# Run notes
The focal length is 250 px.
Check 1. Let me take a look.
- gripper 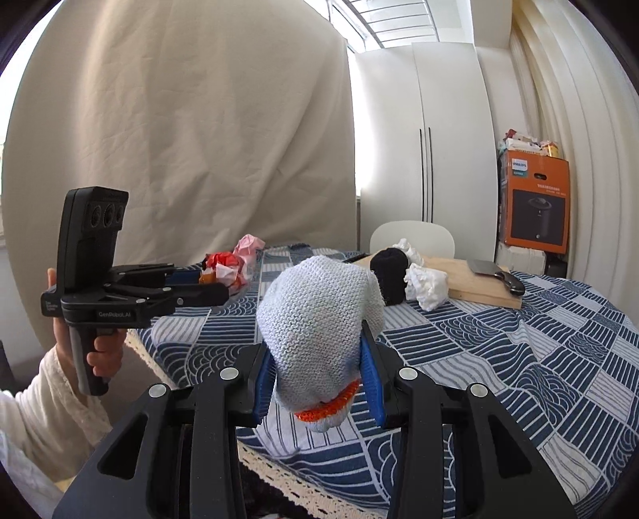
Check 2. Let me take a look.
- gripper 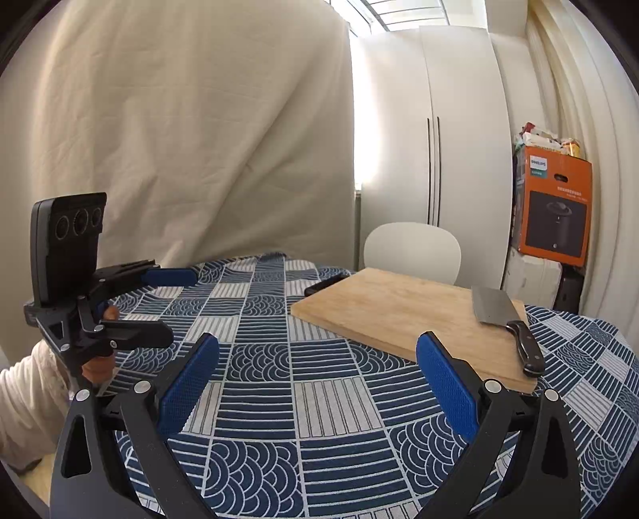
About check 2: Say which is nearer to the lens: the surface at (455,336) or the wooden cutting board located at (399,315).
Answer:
The surface at (455,336).
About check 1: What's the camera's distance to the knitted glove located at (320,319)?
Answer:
Approximately 11.2 centimeters.
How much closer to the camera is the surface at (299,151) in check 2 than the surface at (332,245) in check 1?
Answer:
32.7 centimeters.
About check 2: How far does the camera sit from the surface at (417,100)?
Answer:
Approximately 112.2 centimeters.
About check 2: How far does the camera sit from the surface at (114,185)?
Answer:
Approximately 36.5 centimeters.
